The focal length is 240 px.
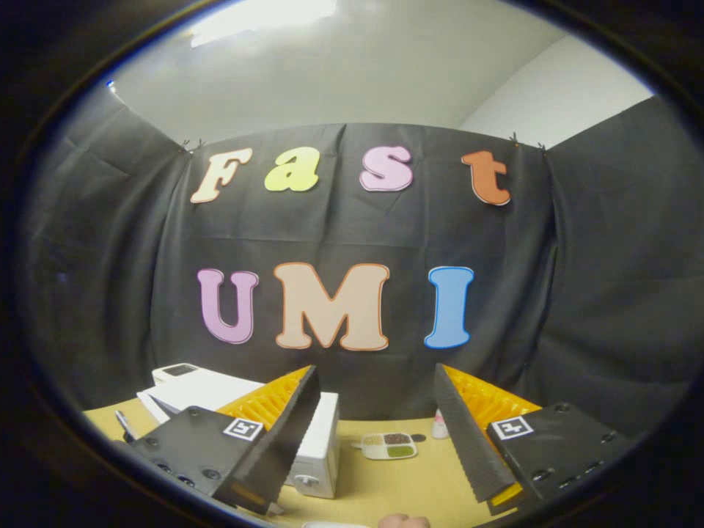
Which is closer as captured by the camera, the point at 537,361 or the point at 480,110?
the point at 537,361

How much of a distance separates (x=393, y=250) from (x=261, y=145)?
2.402 ft

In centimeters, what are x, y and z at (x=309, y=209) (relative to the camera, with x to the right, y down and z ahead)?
(-14.4, -20.4, 75.2)

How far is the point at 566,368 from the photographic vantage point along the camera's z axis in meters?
0.456

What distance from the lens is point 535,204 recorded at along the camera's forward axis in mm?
681

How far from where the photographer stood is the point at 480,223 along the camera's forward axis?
2.366 ft

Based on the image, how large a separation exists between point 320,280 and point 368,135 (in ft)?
2.145

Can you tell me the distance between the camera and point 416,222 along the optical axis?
0.743 meters

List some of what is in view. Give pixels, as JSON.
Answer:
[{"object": "microwave", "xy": [315, 447]}]

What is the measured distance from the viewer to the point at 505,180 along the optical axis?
731 mm

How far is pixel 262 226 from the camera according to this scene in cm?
75.6

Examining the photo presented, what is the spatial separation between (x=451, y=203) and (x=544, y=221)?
1.297ft

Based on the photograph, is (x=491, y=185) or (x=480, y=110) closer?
(x=491, y=185)

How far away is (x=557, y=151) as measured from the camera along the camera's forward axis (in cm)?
59.8

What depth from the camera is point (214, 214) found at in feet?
2.543

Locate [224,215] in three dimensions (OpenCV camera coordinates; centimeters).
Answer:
(-48.3, -20.6, 77.2)

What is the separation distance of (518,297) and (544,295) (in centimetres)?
13.2

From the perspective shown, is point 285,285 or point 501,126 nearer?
point 285,285
